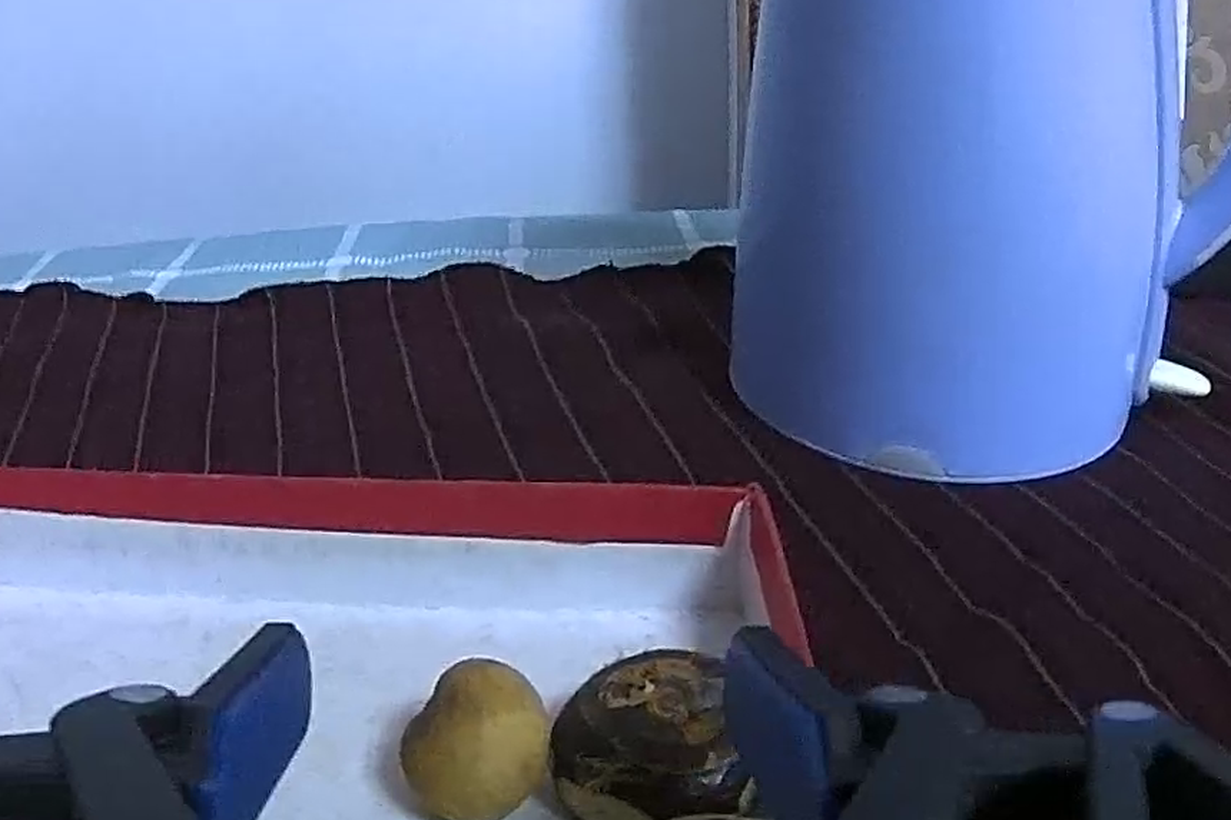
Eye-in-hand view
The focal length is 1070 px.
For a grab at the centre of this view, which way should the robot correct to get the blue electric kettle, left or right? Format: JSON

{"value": "right"}

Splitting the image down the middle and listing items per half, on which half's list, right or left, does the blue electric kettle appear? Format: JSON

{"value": "right"}

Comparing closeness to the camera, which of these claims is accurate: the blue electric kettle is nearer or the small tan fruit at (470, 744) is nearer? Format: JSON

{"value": "the small tan fruit is nearer"}

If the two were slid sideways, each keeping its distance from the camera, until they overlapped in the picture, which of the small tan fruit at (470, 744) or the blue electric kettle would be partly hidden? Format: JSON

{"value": "the blue electric kettle"}

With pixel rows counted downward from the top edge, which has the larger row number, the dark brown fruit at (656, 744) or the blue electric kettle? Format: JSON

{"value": "the dark brown fruit"}

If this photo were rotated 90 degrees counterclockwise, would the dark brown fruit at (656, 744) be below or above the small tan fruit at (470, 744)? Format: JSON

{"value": "above"}

